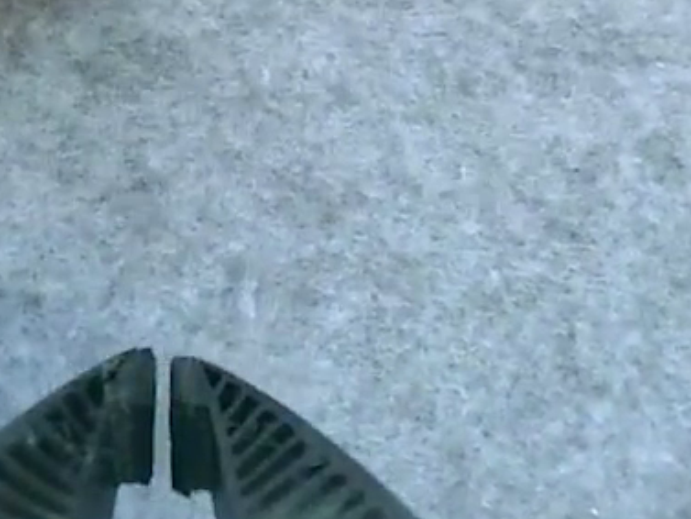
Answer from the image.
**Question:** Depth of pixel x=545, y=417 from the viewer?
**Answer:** around 17.0cm

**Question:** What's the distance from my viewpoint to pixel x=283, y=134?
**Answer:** around 17.6cm

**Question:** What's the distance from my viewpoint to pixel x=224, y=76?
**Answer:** around 17.8cm

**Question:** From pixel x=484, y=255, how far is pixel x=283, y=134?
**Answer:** around 4.9cm

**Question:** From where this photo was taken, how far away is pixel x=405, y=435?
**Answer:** around 16.4cm

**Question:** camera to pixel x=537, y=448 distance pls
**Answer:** around 16.8cm

